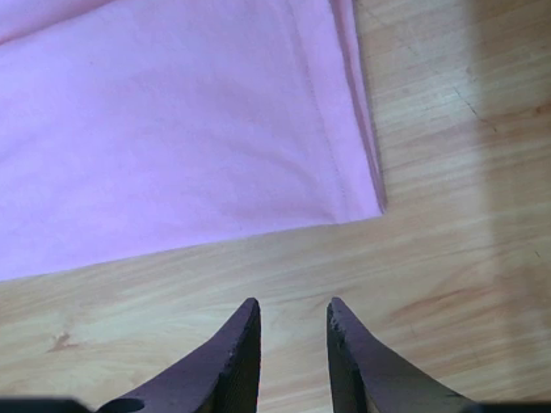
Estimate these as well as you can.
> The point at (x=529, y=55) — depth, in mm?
Around 221 millimeters.
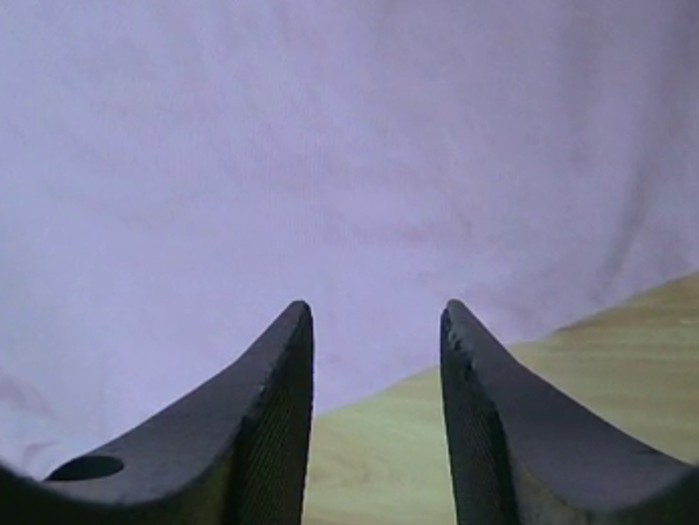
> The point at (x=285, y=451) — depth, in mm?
Around 100 millimeters.
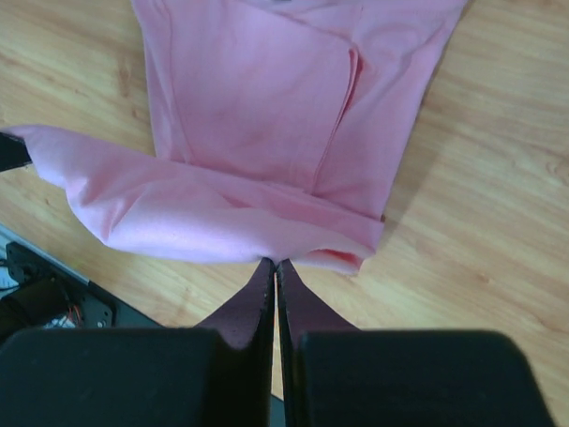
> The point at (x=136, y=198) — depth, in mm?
Around 181 millimeters.
